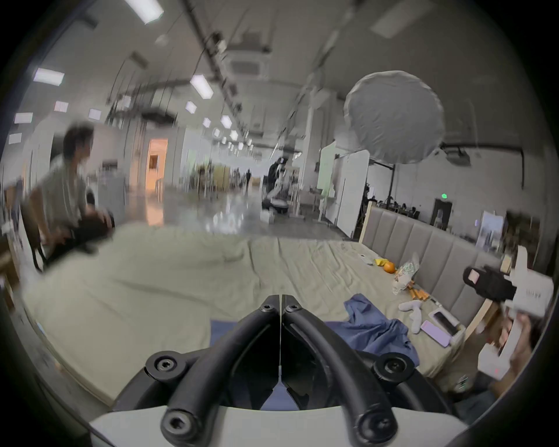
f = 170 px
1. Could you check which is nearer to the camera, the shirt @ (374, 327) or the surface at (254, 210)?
the shirt @ (374, 327)
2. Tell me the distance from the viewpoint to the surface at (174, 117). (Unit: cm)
538 cm
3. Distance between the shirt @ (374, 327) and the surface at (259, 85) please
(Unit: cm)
811 cm
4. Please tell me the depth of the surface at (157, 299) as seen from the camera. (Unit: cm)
42 cm
